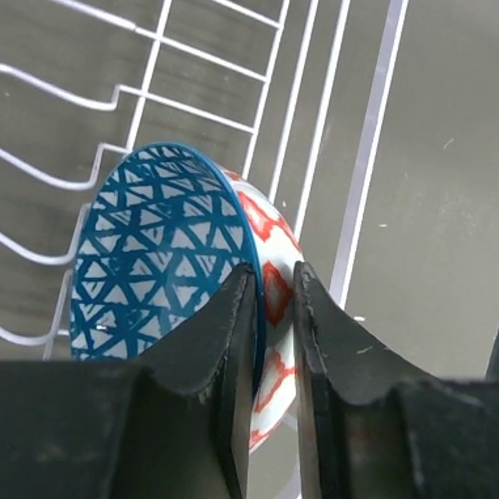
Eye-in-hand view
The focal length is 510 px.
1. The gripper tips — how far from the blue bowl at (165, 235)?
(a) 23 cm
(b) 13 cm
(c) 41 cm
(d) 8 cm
(d)
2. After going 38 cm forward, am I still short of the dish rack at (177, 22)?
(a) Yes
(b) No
(b)
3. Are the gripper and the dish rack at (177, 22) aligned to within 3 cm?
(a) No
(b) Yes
(a)
